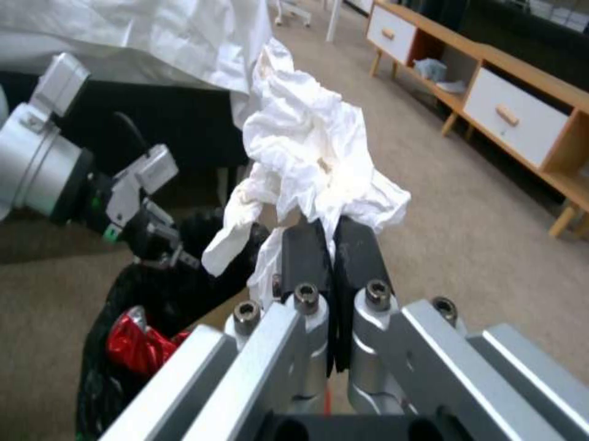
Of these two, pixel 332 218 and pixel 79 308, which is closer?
pixel 332 218

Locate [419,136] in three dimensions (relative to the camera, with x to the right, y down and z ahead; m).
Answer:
(0.702, -0.355, 1.669)

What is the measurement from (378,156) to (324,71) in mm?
863

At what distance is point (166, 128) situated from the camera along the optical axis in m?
0.641

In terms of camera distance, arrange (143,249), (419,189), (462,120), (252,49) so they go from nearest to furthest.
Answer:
(143,249) < (252,49) < (419,189) < (462,120)

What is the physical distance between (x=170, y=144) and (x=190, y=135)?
0.046 m

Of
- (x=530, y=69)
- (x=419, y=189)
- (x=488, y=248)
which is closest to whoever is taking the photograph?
(x=488, y=248)

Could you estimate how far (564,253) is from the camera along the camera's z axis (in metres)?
1.206

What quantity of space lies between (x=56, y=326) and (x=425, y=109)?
2092 millimetres

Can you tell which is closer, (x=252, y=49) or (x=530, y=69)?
(x=252, y=49)

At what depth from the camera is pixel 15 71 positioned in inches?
20.36

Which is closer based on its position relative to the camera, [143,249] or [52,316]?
[143,249]

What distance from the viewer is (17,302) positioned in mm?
615

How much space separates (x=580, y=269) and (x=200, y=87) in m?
1.460

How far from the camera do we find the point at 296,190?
130 mm

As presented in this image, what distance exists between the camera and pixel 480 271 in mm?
1010

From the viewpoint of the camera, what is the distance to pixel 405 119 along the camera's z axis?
5.930 feet

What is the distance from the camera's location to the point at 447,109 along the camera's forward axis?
2.111m

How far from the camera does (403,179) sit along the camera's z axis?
51.47 inches

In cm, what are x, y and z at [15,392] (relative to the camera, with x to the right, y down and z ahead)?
(-48.4, 22.5, 51.9)

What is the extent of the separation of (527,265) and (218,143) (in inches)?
45.06

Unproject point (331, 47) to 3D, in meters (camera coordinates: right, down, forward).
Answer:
(0.312, -1.108, 2.525)

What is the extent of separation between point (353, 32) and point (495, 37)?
5.377 ft
